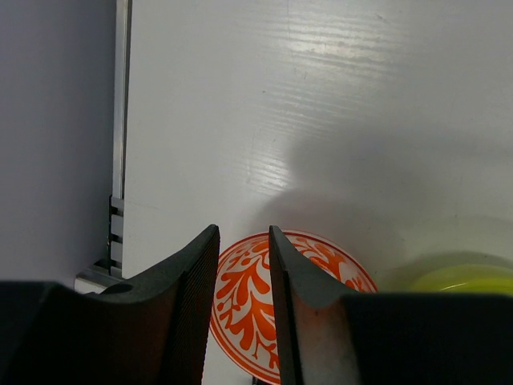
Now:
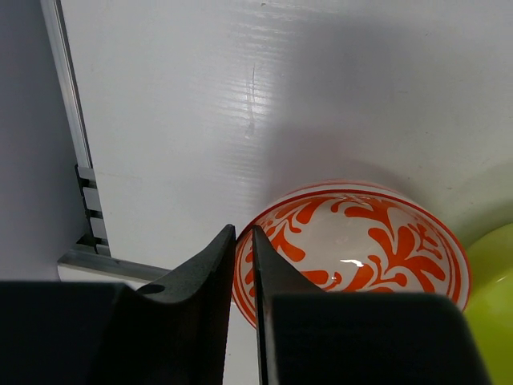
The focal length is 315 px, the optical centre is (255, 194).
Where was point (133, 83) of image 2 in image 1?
[167, 136]
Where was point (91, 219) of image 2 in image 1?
[112, 243]
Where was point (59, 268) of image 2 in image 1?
[76, 281]
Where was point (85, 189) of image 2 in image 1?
[113, 216]
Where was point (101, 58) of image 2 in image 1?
[147, 117]
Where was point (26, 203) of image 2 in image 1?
[66, 219]
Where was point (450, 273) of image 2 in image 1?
hidden
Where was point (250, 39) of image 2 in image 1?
[253, 113]
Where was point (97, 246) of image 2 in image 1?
[111, 268]
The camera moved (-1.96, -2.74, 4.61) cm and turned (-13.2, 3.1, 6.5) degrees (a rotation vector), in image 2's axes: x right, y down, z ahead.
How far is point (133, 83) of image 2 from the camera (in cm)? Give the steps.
In image 1: (167, 136)
Lens distortion: small
Corrected for the turn = (167, 136) rotated by (13.2, -3.1, -6.5) degrees = (130, 67)
Disparity in y = 67 − 83 = -16 px
Pixels from centre = 67 − 194 = -127 px
Depth = (focal length × move down − pixels from centre × move ahead) ÷ disparity = (315 × (-2.74) − (-127) × 4.61) ÷ (-16) = (-863.1 − (-585.47)) ÷ (-16) = -277.63 ÷ (-16) = 17.4 cm
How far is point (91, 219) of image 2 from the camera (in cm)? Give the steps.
In image 1: (112, 243)
Lens distortion: small
Corrected for the turn = (112, 243) rotated by (13.2, -3.1, -6.5) degrees = (96, 187)
Disparity in y = 187 − 219 = -32 px
Pixels from centre = 187 − 194 = -7 px
Depth = (focal length × move down − pixels from centre × move ahead) ÷ disparity = (315 × (-2.74) − (-7) × 4.61) ÷ (-32) = (-863.1 − (-32.27)) ÷ (-32) = -830.83 ÷ (-32) = 26.0 cm
